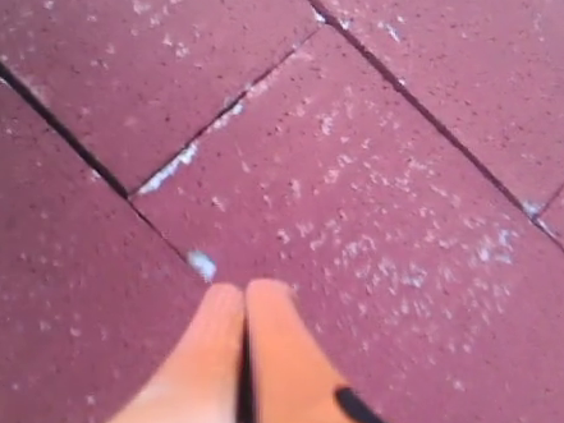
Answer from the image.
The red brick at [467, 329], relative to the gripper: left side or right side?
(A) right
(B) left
(A) right
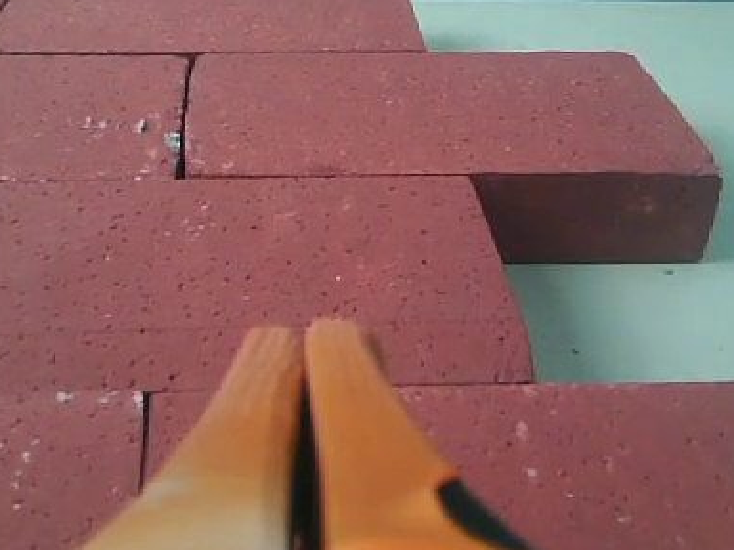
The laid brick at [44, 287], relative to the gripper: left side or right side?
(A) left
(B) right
(A) left
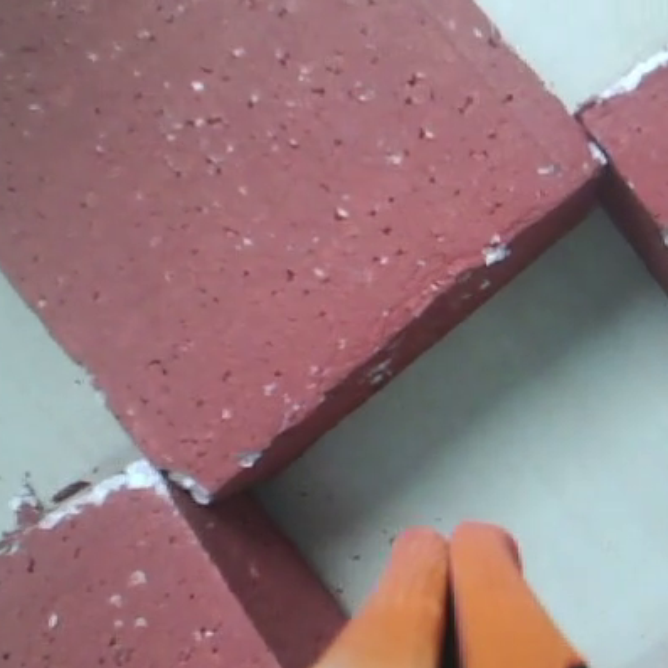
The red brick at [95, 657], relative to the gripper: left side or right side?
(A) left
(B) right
(A) left
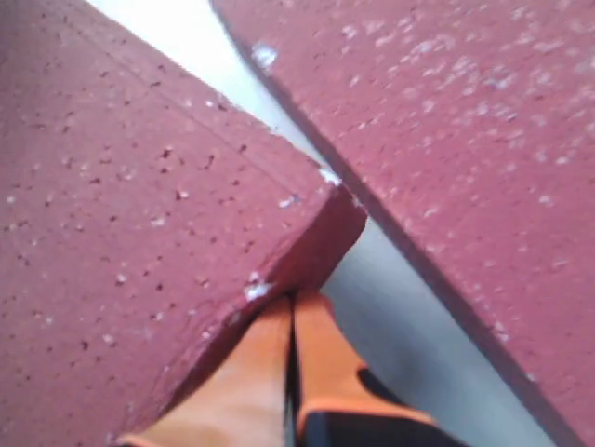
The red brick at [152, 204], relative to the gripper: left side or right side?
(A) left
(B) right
(A) left
